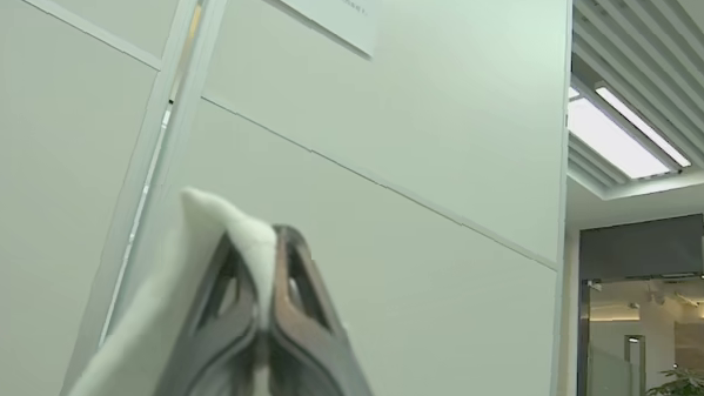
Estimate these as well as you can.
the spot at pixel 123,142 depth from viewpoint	74.9 cm
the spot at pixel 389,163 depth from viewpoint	112.5 cm
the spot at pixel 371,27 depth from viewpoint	112.2 cm
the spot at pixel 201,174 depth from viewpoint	82.5 cm
